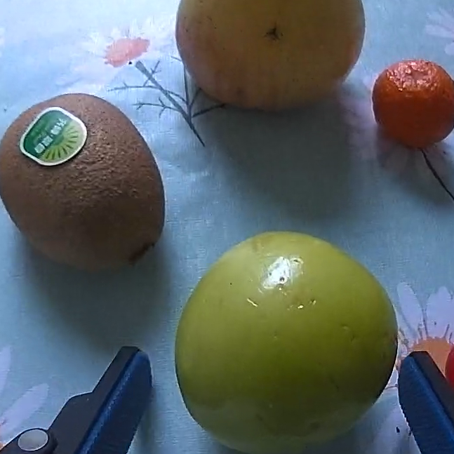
Down or up in the picture: which way must the kiwi go to end up at the green apple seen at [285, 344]?
Answer:
Down.
Moving the green apple toward the kiwi: is that a move to the left or to the right in this view?
Answer:
Left.
Is the green apple too wide for the jaws at an opening of 9cm?
Answer:
No.
